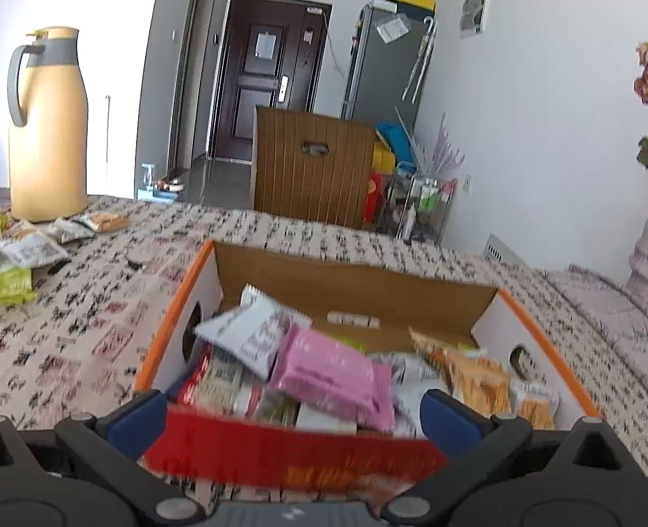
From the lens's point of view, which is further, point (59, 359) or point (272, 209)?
point (272, 209)

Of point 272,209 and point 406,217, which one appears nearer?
point 272,209

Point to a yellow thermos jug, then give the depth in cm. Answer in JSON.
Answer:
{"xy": [47, 126], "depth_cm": 45.5}

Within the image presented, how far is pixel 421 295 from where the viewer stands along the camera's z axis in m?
0.420

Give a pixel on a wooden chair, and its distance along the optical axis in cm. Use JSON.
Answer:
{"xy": [313, 168], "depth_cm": 119.5}

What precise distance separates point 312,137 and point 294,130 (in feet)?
0.201

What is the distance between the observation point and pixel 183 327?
27.0 cm

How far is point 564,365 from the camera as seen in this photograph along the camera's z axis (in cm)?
29.3

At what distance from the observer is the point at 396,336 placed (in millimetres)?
418

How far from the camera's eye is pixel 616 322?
58.3cm

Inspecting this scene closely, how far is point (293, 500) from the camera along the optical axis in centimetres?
21.5

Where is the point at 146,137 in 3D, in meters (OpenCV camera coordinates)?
(-1.280, -0.948, 2.625)

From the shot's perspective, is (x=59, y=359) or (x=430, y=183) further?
(x=430, y=183)

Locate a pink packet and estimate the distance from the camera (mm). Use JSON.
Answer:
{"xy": [334, 378], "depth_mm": 262}

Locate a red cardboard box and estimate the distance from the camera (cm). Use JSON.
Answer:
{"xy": [281, 463], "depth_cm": 20.2}

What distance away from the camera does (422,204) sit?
1.983m

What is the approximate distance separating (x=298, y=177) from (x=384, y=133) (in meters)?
1.715

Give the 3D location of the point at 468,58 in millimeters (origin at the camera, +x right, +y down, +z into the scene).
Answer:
(856, -1203, 1998)

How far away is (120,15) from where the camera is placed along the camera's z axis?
6.682 ft

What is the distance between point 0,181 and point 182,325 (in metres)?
3.355

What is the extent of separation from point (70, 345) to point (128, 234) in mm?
262
